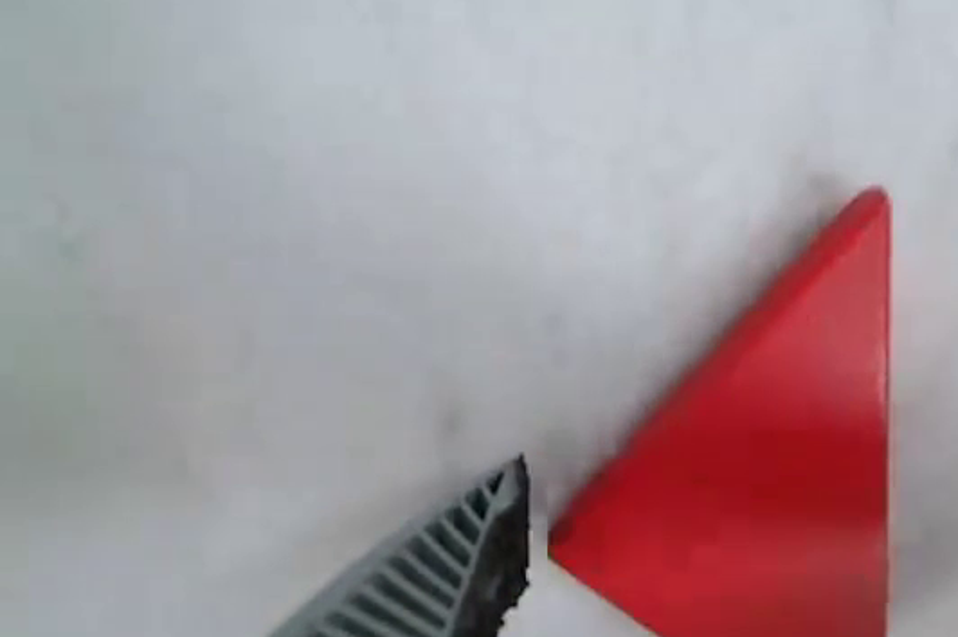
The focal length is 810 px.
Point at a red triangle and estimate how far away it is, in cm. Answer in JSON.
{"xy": [733, 531], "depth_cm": 11.8}
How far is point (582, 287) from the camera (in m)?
0.116
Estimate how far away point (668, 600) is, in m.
0.122
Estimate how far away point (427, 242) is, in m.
0.115
